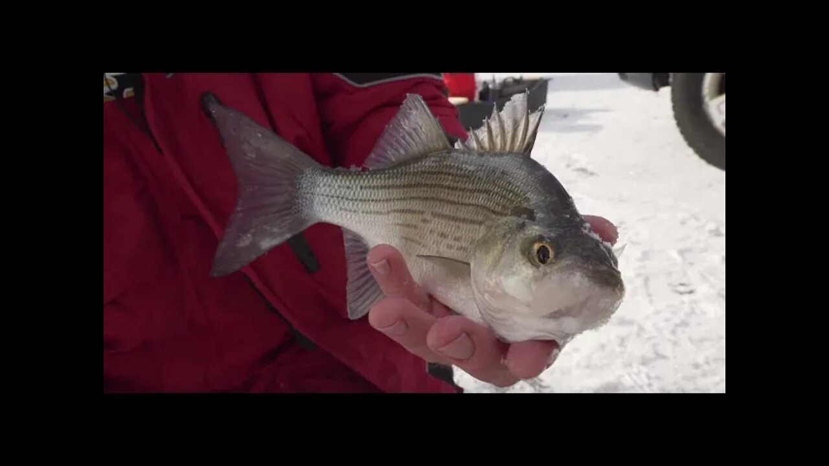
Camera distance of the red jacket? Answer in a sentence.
The red jacket appears at a camera distance of 523 mm.
